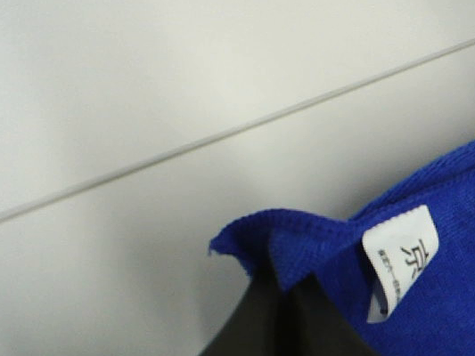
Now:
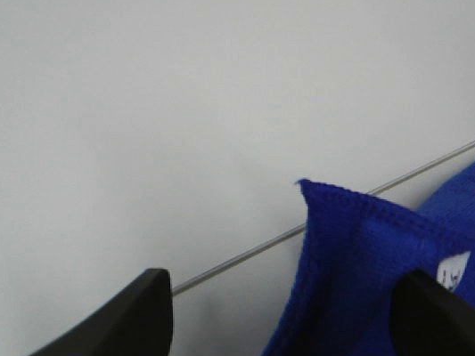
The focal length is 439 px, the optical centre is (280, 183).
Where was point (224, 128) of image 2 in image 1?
[205, 5]
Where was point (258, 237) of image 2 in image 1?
[237, 120]
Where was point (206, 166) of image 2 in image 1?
[186, 43]
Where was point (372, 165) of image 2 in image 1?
[349, 63]
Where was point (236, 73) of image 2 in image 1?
out of view
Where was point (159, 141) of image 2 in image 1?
[137, 9]
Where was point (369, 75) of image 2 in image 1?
out of view
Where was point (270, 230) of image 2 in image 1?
[248, 115]
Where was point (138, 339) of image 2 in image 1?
on the gripper
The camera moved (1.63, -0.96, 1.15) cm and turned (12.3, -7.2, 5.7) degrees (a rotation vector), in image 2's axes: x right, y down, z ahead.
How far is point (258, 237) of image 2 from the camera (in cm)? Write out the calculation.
Match in image 1: (237, 120)
Lens distortion: small
With the camera's turn undone = (237, 120) rotated by (-12.3, 7.2, -5.7) degrees = (291, 217)
Parallax in x = 291 - 258 = 33 px
Pixels from centre = 291 - 280 = 11 px
Depth = (focal length * move right - pixels from centre * move ahead) / parallax = (439 * 1.63 - 11 * 1.15) / 33 = (715.57 - 12.65) / 33 = 702.92 / 33 = 21.3 cm
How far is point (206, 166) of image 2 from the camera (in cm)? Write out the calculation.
Match in image 1: (186, 43)
Lens distortion: small
With the camera's turn undone = (186, 43) rotated by (-12.3, 7.2, -5.7) degrees = (237, 150)
Parallax in x = 237 - 206 = 31 px
Pixels from centre = 237 - 280 = -43 px
Depth = (focal length * move right - pixels from centre * move ahead) / parallax = (439 * 1.63 - (-43) * 1.15) / 31 = (715.57 - (-49.45)) / 31 = 765.02 / 31 = 24.7 cm
